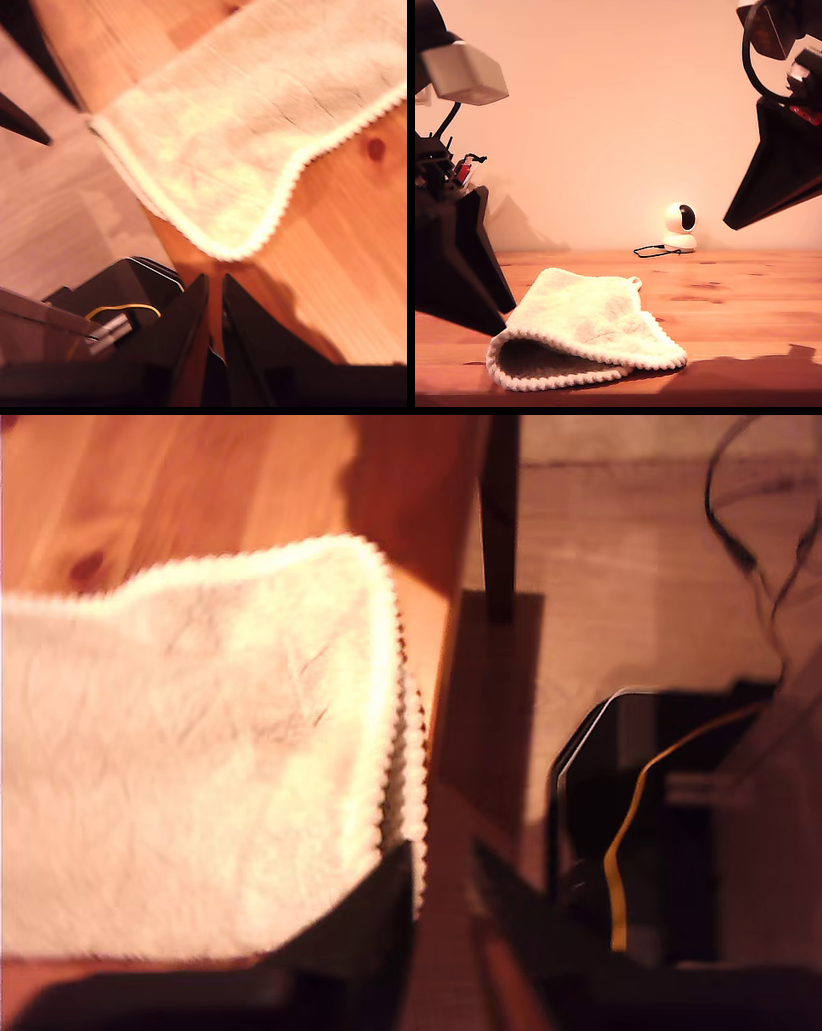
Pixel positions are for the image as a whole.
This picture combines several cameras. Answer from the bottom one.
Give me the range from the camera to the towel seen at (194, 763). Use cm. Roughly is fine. That's 20 centimetres.
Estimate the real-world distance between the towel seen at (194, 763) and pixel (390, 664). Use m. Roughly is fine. Just about 0.08 metres.
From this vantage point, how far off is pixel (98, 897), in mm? Close to 198 millimetres.
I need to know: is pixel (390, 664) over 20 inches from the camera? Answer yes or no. No.
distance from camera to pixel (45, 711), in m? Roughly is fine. The camera is 0.22 metres from pixel (45, 711).
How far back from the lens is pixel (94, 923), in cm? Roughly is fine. Depth: 20 centimetres.
